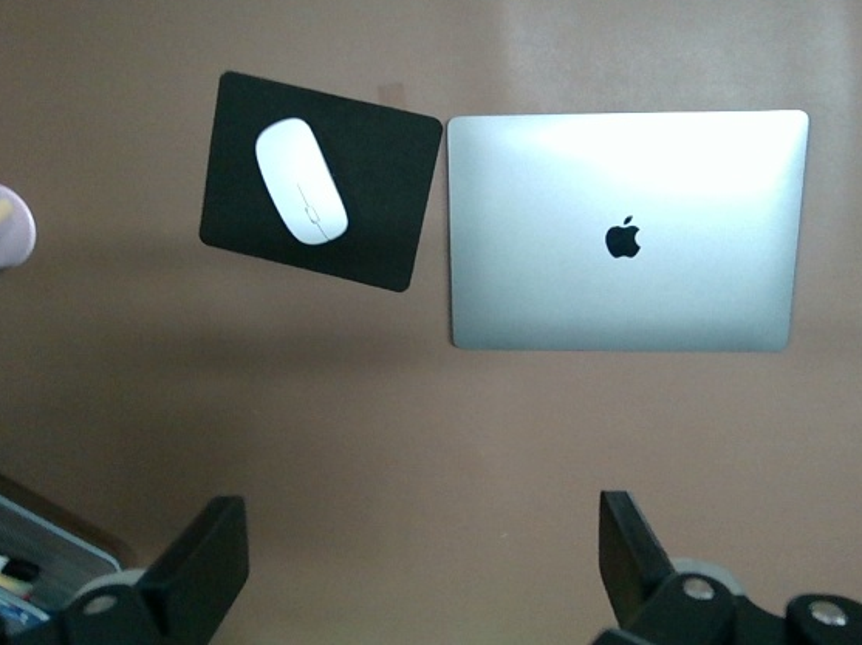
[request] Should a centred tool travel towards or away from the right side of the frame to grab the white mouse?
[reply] Away from
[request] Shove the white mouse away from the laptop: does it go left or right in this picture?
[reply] Left
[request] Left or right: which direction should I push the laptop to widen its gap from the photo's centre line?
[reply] Right
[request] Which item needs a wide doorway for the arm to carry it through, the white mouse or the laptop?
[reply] The laptop
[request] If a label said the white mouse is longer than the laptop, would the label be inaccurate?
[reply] Yes
